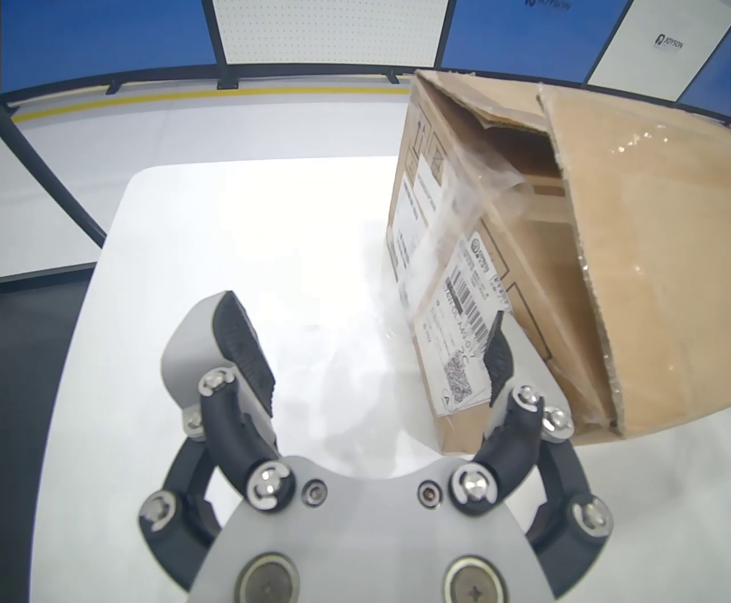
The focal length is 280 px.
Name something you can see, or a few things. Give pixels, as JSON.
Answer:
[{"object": "box", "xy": [627, 256]}]

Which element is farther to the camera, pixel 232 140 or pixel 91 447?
pixel 232 140

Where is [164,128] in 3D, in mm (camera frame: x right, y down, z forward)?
(-1224, -1015, 1513)

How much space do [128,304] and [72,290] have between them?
0.396 metres

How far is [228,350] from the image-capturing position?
0.088 m

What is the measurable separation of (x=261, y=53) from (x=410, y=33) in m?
1.010

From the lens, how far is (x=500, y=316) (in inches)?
4.51

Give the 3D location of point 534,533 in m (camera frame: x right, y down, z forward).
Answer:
(0.042, 0.060, 0.066)

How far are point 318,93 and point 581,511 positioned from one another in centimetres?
240.3

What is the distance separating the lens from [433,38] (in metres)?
1.790

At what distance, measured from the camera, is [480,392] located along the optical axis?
146mm

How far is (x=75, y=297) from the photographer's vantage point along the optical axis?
465mm

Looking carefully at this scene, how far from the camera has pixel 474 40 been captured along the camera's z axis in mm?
1839

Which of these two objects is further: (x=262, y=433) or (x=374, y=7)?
(x=374, y=7)

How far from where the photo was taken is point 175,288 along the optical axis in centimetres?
26.2

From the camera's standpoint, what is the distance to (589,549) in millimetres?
55

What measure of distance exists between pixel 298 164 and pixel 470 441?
38.8 centimetres

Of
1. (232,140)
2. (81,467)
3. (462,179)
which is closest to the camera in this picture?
(462,179)
